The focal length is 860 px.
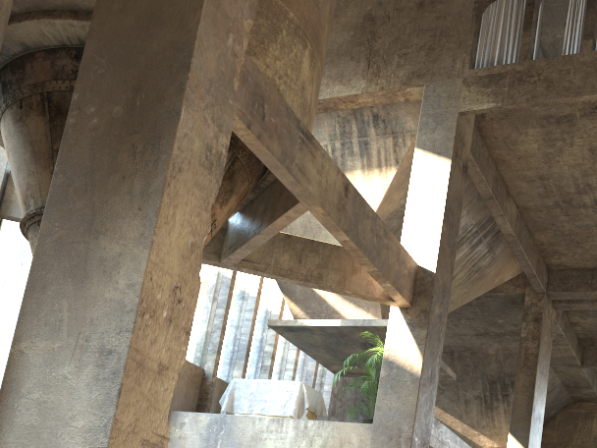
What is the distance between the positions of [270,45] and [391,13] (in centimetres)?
607

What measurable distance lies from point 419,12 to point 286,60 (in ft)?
18.9

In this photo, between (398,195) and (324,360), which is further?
(324,360)

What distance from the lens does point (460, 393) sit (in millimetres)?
24831

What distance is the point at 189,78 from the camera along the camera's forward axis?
634cm

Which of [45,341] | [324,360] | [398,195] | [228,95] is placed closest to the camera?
[45,341]

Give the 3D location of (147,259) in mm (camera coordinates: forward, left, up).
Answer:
(5780, 1004, -234)

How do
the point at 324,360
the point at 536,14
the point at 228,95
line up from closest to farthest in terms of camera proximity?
the point at 228,95 → the point at 536,14 → the point at 324,360

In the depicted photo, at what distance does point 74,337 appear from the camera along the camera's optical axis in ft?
19.0

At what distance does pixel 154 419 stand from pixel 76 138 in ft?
7.40

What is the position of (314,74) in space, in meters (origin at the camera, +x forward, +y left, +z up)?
(10.37, -0.17, 1.66)

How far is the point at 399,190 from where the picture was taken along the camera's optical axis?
15.2m

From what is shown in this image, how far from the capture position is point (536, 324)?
1919cm

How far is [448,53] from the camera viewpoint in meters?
14.2

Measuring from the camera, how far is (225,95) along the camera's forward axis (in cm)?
674

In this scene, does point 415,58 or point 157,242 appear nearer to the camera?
point 157,242

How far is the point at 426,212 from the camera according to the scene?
43.0ft

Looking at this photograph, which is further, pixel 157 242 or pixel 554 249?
pixel 554 249

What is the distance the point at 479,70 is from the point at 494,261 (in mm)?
5906

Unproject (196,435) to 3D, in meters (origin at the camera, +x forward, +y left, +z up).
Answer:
(13.63, 1.64, -3.39)

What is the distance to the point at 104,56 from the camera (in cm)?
686

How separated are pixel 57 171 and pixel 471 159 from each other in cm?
952

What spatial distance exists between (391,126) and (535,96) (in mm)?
2526
